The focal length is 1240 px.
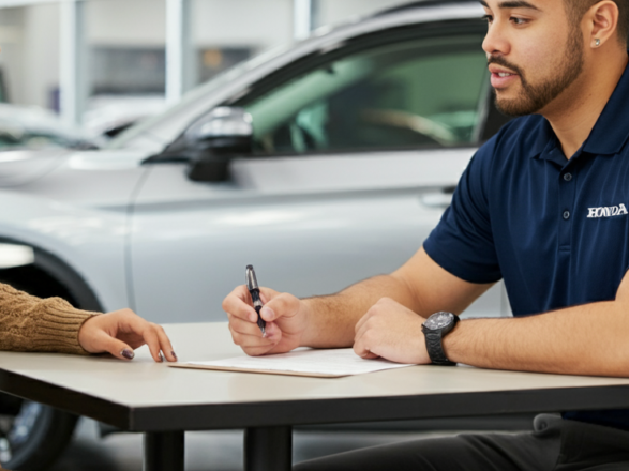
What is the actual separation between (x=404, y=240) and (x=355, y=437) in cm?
118

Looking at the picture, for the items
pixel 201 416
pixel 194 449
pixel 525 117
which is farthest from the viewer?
pixel 194 449

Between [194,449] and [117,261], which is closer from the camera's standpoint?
[117,261]

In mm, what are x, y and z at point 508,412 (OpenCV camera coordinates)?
(245, 224, 1584)

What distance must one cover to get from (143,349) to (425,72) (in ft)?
7.20

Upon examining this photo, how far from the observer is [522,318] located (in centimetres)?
186

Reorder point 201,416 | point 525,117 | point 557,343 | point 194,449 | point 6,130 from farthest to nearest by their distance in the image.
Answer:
1. point 6,130
2. point 194,449
3. point 525,117
4. point 557,343
5. point 201,416

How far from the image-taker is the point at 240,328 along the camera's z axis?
2029 mm

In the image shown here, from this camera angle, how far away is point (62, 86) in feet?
35.6

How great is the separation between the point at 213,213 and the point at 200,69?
6214 mm

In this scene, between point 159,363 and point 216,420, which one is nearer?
point 216,420

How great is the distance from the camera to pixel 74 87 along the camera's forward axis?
1077 cm

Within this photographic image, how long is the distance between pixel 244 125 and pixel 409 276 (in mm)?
1455

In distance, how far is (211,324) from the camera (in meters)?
2.45

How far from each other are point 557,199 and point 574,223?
7cm

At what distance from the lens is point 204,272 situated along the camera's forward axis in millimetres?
3871

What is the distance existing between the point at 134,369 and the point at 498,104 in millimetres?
832

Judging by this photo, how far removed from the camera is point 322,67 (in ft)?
13.0

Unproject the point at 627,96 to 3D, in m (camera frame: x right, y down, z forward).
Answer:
(0.53, -0.23, 2.12)

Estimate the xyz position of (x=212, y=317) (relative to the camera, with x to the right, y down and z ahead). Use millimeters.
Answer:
(-319, 257, 3872)

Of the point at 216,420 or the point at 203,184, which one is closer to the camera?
the point at 216,420

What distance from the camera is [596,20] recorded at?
215cm

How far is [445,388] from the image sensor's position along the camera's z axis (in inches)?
62.9
